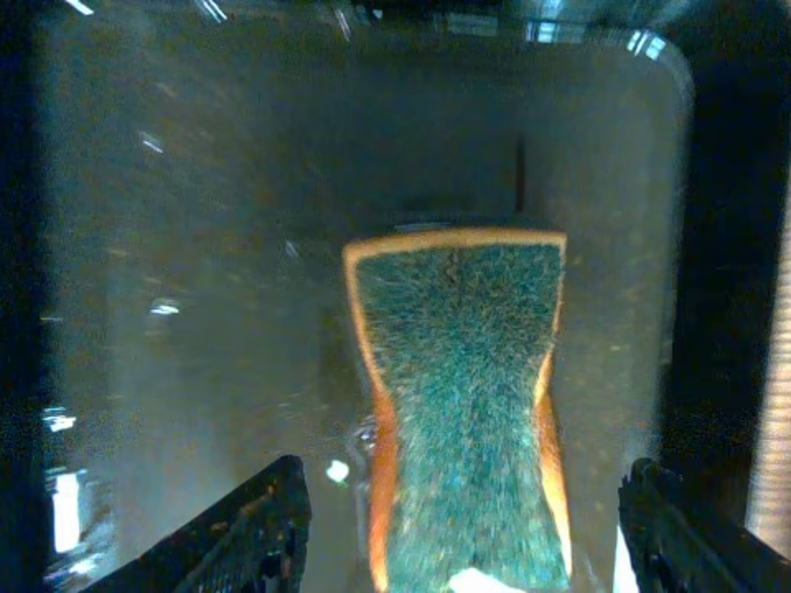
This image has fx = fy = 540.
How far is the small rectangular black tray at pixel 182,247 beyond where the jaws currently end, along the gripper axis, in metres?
0.063
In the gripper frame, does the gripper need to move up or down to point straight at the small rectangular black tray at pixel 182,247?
up
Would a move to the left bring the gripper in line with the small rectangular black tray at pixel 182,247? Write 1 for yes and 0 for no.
1
